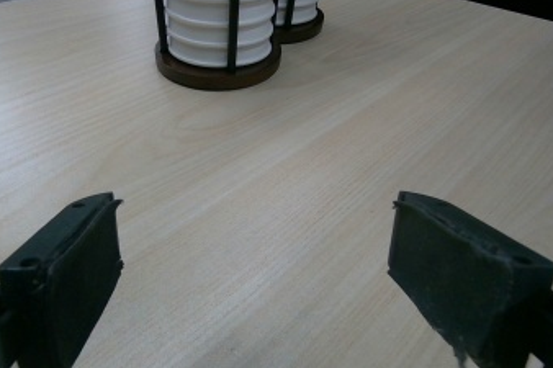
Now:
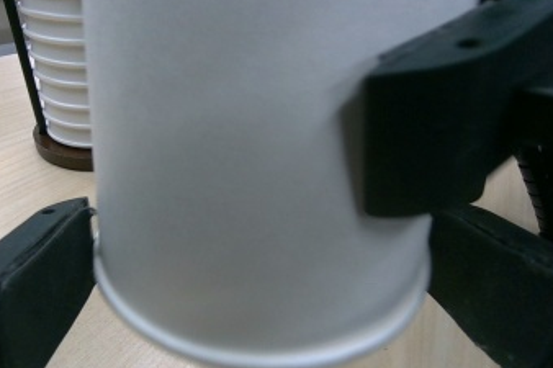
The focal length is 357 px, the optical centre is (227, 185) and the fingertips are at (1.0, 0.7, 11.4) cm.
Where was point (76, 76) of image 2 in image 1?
out of view
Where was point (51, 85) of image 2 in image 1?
out of view
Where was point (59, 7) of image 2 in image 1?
out of view
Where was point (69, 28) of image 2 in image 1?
out of view
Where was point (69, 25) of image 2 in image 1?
out of view
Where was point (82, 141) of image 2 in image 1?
[206, 59]
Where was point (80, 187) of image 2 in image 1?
[202, 104]
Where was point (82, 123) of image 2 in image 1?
[210, 41]
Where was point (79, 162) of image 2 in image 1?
[201, 80]
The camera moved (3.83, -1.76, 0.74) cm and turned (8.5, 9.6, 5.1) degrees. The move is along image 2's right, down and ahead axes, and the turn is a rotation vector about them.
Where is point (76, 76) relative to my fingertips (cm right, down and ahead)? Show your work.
In image 1: out of view, so can't triangulate
Depth by eye ≈ 23.3 cm
Right of the camera ≈ -10.0 cm
Down from the camera ≈ -7.2 cm
From the fingertips = (right, down, depth) − fingertips = (-10.0, -7.2, 23.3) − (1.0, 0.7, 11.4) = (-11.0, -7.9, 11.9) cm
Between the fingers? no
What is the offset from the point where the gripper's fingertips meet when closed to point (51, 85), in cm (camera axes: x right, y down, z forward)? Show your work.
In image 1: out of view, so can't triangulate
Depth by eye ≈ 24.4 cm
Right of the camera ≈ -12.2 cm
Down from the camera ≈ -6.9 cm
From the fingertips = (right, down, depth) − fingertips = (-12.2, -6.9, 24.4) − (1.0, 0.7, 11.4) = (-13.2, -7.6, 13.0) cm
Between the fingers? no
